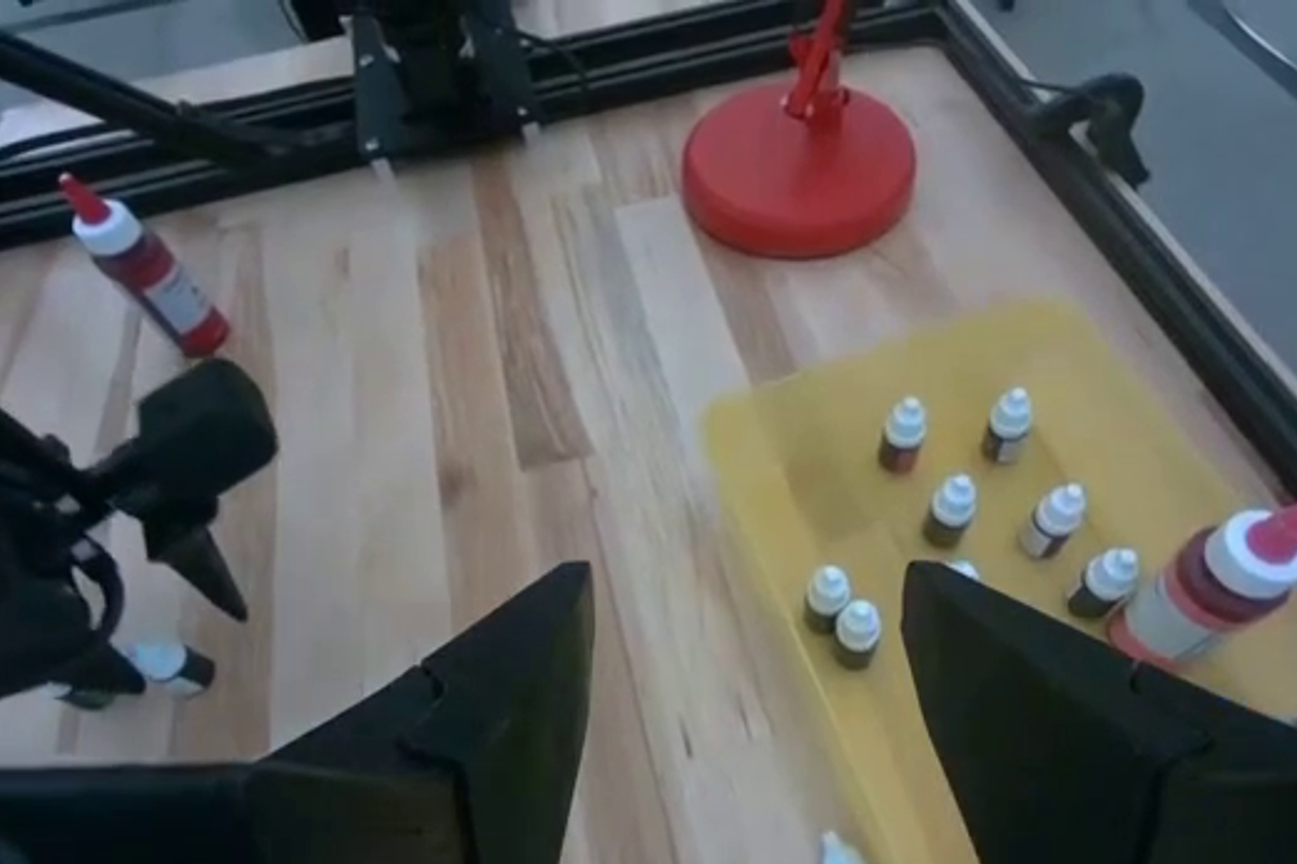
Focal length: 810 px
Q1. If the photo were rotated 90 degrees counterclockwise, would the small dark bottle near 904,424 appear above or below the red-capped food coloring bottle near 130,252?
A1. above

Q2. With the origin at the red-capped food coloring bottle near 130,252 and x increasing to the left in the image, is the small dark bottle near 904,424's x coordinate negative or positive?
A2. negative

